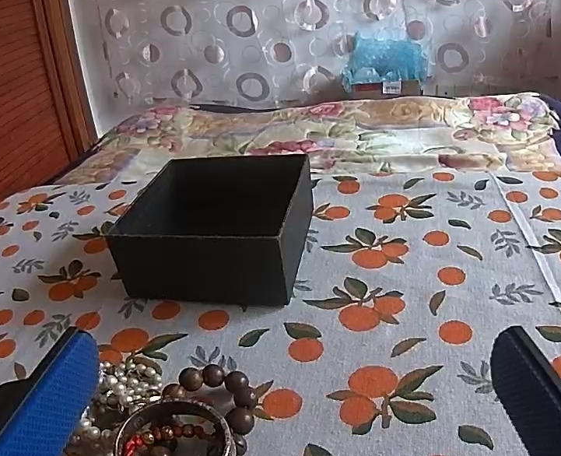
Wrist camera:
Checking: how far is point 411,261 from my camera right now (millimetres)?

351 millimetres

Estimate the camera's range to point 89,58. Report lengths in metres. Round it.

2.23 metres

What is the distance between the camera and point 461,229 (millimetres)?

374 millimetres

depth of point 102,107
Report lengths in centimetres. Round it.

236 centimetres

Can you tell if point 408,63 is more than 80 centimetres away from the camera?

Yes

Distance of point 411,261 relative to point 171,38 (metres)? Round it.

2.10 metres

